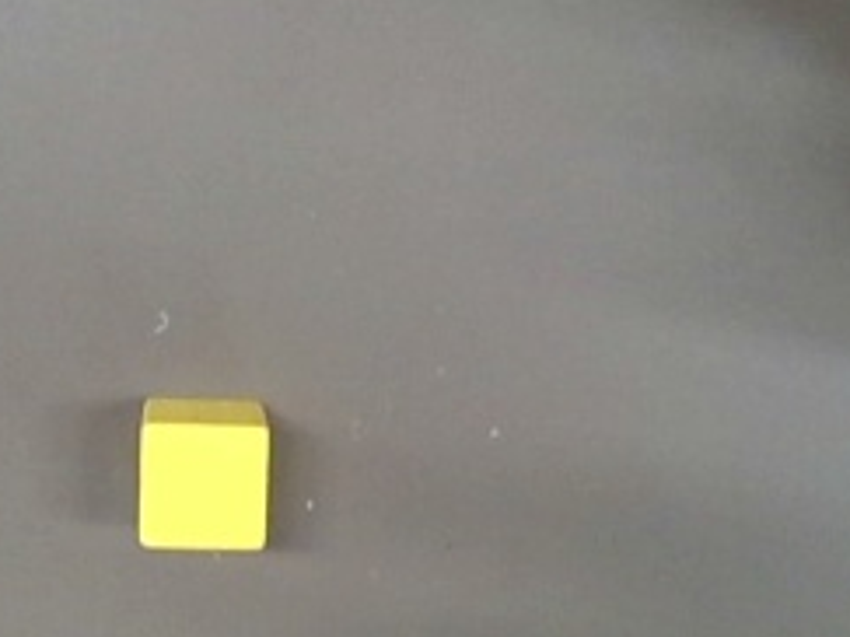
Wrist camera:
> check: width of the small bright yellow cube at x=201, y=446 < 69 mm?
Yep.
